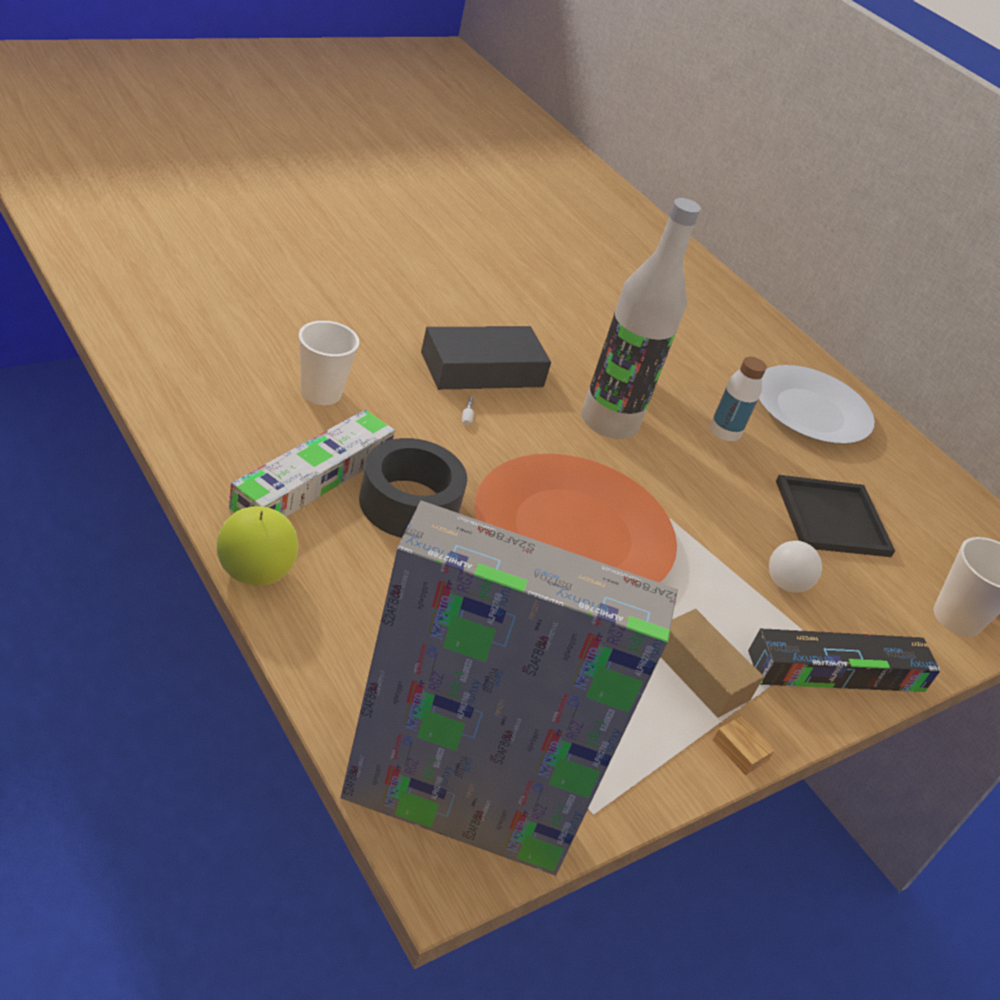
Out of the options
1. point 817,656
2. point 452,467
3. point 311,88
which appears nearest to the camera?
point 817,656

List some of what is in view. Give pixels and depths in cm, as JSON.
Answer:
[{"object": "box", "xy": [710, 664], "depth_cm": 112.7}, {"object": "plate", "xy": [816, 404], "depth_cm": 158.5}]

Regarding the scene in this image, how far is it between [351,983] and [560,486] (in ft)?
2.378

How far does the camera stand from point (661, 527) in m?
1.301

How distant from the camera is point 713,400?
1.544 metres

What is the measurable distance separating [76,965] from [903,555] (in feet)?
3.741

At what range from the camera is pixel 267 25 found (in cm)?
208.3

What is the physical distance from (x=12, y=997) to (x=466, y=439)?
876mm

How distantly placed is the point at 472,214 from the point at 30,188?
2.058 feet

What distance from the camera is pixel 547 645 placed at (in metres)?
0.800

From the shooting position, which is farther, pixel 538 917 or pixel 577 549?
pixel 538 917

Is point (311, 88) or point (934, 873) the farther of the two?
point (311, 88)

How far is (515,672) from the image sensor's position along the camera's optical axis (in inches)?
32.47

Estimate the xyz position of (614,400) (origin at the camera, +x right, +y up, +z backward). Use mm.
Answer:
(137, 119, -1396)

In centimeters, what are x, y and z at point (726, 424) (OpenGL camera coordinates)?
(28.6, 9.5, -146.8)

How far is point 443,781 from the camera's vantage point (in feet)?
3.027

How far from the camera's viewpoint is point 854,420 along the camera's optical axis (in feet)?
5.138

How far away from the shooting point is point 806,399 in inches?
62.56
